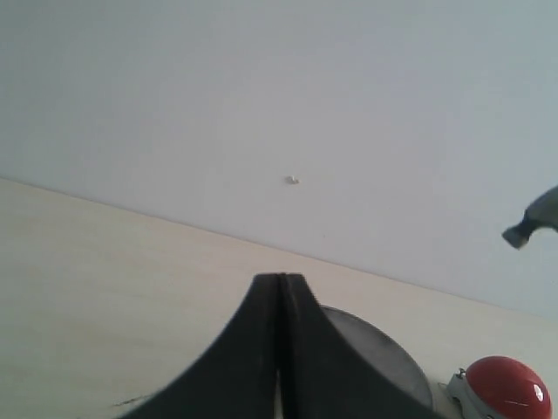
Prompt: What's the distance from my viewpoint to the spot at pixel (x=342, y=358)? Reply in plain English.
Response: The range from the camera to the spot at pixel (x=342, y=358) is 7.6 centimeters.

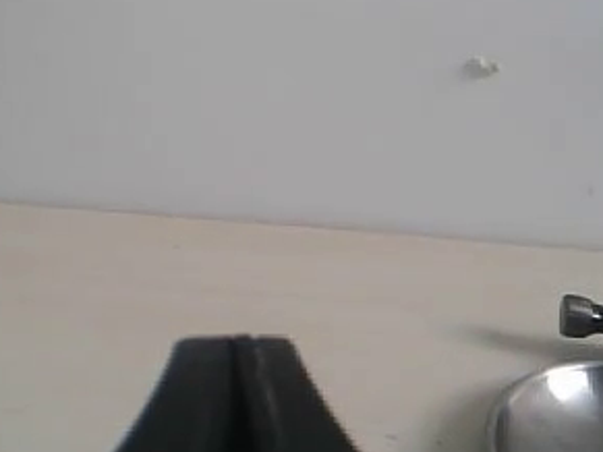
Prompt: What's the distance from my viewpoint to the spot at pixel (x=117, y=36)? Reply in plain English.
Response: The range from the camera to the spot at pixel (x=117, y=36) is 64.9 centimeters.

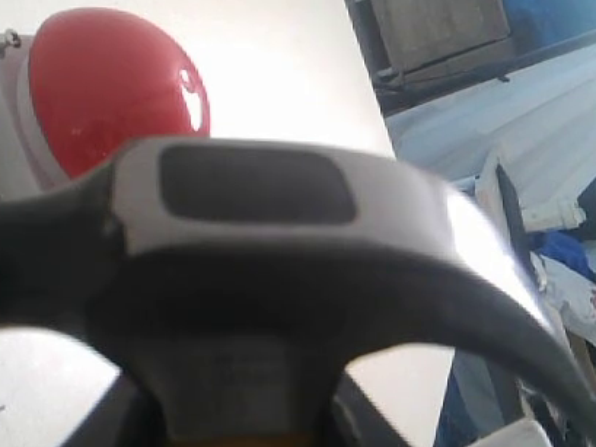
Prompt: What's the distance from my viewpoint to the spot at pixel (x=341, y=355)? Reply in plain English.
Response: The range from the camera to the spot at pixel (x=341, y=355) is 8.0 centimeters.

